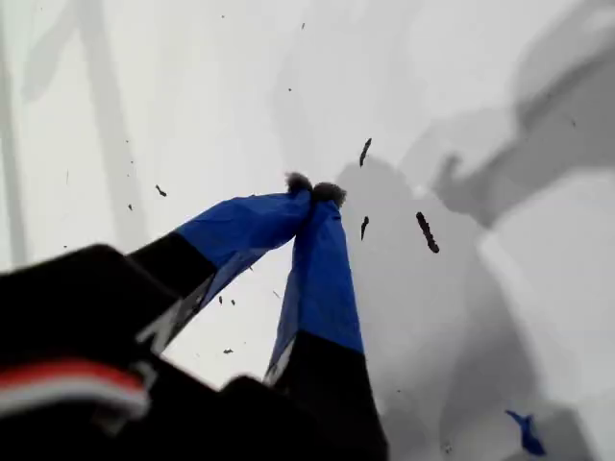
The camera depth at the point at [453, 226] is 15.9 cm.
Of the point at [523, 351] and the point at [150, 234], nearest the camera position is the point at [523, 351].
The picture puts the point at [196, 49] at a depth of 23.1 cm.
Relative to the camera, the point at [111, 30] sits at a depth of 28.0 cm.
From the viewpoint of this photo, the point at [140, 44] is 26.4 cm away.
